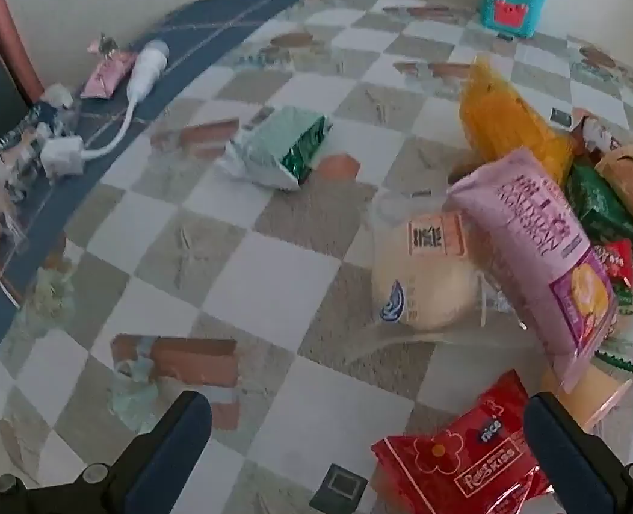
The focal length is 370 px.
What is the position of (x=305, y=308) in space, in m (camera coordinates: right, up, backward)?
(-0.006, -0.029, -0.206)

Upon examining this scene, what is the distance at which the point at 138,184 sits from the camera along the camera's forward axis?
288mm

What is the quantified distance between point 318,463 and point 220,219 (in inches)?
6.62

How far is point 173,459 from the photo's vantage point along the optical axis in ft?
0.255

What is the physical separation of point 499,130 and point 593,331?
4.83 inches

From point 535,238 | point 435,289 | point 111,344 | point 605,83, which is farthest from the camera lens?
point 605,83

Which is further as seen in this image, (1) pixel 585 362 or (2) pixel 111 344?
(2) pixel 111 344

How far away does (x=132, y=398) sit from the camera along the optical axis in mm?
191

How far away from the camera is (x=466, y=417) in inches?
4.96

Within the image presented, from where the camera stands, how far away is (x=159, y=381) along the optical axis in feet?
0.639

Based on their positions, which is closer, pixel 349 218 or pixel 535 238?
pixel 535 238

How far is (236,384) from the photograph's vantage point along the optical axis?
188 millimetres

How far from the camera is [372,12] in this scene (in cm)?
41.7

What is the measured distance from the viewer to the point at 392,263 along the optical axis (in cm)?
16.6

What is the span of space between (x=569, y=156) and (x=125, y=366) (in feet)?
0.992

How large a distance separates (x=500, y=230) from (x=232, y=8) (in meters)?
0.585

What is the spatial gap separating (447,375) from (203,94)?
0.343 m

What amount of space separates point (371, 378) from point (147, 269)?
0.546ft

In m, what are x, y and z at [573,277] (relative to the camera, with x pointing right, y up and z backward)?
(0.106, -0.006, -0.127)

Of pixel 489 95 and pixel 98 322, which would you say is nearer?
pixel 489 95

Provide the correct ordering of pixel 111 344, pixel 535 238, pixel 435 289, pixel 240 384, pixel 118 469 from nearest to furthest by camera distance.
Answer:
pixel 118 469, pixel 535 238, pixel 435 289, pixel 240 384, pixel 111 344

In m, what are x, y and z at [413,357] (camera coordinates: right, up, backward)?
(0.050, -0.052, -0.182)

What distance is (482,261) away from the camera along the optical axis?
0.499ft
